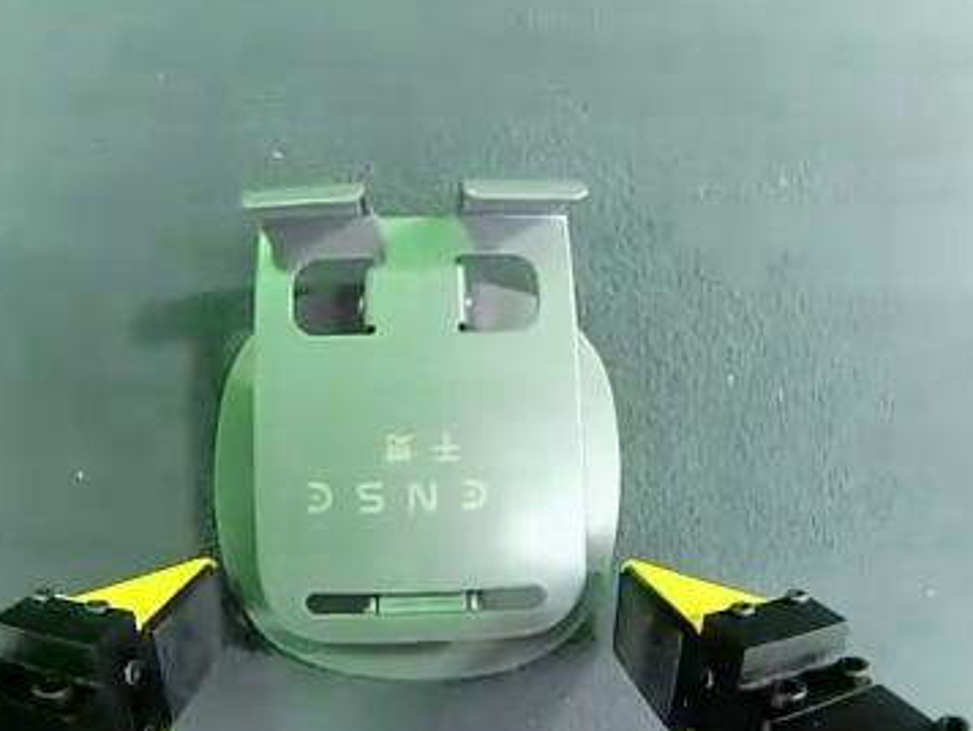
* **the metal phone stand camera depth (m):** 0.097
* **the metal phone stand width (real) (m):** 0.083
